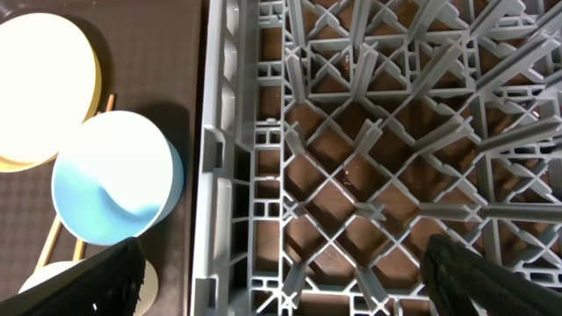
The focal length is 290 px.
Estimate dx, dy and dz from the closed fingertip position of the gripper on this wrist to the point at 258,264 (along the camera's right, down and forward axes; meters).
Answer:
(-0.018, 0.065, 0.169)

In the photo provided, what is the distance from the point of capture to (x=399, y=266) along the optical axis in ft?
0.804

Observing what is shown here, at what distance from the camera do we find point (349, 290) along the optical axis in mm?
236

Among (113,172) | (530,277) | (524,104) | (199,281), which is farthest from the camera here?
(113,172)

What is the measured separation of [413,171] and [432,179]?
17 mm

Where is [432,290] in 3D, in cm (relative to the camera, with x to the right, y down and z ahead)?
(5.0, 4.3, 9.1)

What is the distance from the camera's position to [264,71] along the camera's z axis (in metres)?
0.289

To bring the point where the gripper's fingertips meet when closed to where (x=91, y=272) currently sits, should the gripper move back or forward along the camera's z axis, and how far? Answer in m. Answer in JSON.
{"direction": "back", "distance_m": 0.024}

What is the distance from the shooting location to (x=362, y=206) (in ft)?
0.704

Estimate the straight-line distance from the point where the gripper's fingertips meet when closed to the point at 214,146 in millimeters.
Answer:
121

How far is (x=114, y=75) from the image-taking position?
32.2cm

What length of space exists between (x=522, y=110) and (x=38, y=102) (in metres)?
0.493

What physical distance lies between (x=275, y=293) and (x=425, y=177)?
0.167 m

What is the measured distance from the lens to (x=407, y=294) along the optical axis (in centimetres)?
22.9

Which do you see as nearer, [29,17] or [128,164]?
[128,164]

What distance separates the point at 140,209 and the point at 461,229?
0.299 meters

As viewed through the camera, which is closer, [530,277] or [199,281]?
[199,281]

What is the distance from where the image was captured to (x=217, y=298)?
0.623 feet

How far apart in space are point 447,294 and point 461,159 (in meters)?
0.202

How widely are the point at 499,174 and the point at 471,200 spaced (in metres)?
0.033

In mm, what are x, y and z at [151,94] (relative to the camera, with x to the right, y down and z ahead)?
(-138, -68, 310)

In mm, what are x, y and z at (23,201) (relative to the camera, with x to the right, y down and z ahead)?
(-283, 50, 313)

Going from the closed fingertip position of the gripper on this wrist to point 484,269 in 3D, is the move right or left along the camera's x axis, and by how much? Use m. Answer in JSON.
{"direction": "right", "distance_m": 0.051}

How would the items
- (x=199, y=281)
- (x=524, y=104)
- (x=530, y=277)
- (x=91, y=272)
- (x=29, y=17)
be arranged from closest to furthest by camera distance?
(x=91, y=272) → (x=199, y=281) → (x=530, y=277) → (x=524, y=104) → (x=29, y=17)

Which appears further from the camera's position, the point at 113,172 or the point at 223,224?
the point at 113,172

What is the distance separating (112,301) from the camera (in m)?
0.081

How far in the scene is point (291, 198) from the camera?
0.258 m
